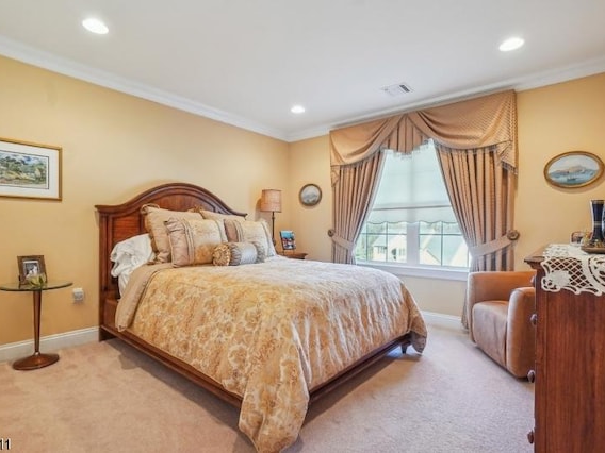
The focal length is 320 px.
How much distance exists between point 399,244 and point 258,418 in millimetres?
3029

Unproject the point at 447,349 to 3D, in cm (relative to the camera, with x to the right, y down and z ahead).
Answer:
(133, 113, 298)

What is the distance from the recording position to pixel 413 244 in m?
3.99

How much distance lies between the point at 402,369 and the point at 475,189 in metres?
2.00

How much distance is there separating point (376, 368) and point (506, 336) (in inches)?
39.1

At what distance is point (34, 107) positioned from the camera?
2.68m

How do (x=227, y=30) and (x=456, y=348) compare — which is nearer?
(x=227, y=30)

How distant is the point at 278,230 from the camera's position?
4950mm

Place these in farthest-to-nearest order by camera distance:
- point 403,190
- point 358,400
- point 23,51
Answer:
point 403,190 → point 23,51 → point 358,400

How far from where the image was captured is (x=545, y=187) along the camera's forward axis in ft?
10.2

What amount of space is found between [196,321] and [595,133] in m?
3.68

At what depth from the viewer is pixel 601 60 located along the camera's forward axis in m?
2.84

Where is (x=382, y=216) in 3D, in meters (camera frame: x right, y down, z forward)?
(1.05, -0.13, 4.24)

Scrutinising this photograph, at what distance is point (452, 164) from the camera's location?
11.7 feet

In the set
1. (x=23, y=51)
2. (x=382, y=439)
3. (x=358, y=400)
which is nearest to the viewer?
(x=382, y=439)

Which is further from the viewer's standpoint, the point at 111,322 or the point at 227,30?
the point at 111,322

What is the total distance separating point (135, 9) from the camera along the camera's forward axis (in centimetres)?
214

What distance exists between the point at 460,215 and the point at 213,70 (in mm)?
2898

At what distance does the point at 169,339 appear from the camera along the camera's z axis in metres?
2.19

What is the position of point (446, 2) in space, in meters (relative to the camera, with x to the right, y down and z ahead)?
(0.93, -1.45, 2.11)

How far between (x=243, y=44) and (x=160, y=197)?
179 cm

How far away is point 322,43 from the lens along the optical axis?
8.35 ft

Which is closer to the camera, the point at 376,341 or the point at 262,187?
the point at 376,341
